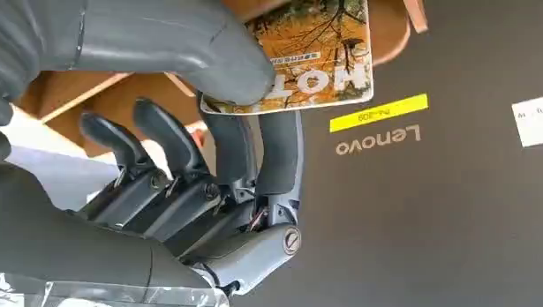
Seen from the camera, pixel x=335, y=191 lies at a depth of 10.2 in.
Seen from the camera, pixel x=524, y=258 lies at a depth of 7.1 in.
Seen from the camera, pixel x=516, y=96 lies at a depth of 8.5 in.
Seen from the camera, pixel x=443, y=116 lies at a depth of 9.4 in.
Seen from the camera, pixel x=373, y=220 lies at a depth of 9.2 in.
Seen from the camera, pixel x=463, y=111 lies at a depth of 9.1 in.
